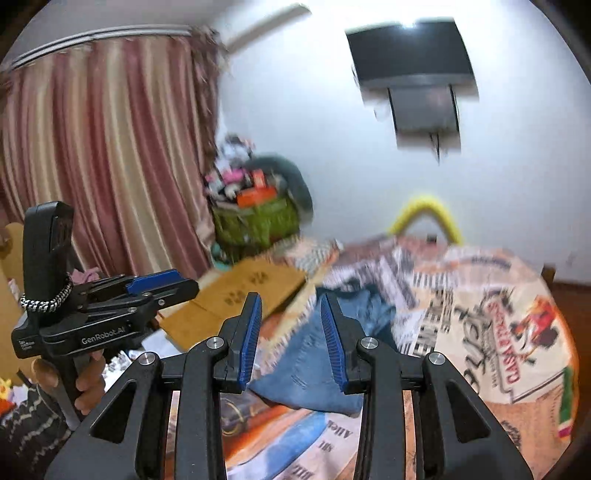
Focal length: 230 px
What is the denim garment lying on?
The bed
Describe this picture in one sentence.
Black gripper jaws with blue inner pads reach toward a bed with a colorful printed cover and some clothing on it, in a room with a curtain and a wall-mounted screen.
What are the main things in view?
Gripper, bed, denim garment, curtain, wall-mounted screen, green basket, yellow arch
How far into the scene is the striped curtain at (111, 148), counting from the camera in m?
Approximately 1.12m.
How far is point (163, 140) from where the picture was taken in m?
Around 1.43m.
